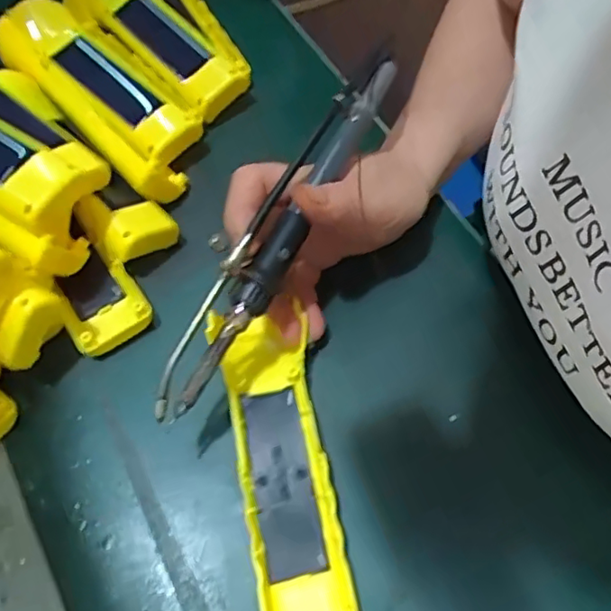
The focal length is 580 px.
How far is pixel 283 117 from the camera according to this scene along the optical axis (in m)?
0.457

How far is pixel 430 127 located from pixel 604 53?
0.428 feet

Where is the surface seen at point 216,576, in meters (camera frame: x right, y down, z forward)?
(-0.043, 0.133, 0.286)

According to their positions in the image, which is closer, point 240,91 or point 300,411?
point 300,411

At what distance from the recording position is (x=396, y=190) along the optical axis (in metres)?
0.312

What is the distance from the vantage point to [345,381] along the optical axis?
33.0 cm

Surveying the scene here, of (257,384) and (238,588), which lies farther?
(257,384)

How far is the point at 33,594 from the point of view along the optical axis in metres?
0.280

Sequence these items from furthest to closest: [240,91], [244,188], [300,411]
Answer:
[240,91] > [300,411] > [244,188]

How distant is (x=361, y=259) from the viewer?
1.165 feet

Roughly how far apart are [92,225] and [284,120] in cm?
18.7

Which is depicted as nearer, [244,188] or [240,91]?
[244,188]

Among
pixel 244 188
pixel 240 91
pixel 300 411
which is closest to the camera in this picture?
pixel 244 188

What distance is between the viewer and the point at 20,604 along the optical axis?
0.278 m

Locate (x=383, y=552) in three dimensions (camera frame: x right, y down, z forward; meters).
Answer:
(0.039, 0.124, 0.292)

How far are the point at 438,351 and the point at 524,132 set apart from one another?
0.424 ft

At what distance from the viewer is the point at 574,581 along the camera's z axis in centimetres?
28.6

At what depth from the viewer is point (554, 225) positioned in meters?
0.257

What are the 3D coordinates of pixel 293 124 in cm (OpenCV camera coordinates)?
(-1.0, -14.6, 47.1)

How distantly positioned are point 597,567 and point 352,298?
0.613 feet

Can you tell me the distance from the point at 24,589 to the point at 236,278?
0.182 metres

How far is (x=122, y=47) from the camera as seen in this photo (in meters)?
0.429

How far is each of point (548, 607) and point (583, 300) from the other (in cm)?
15.3
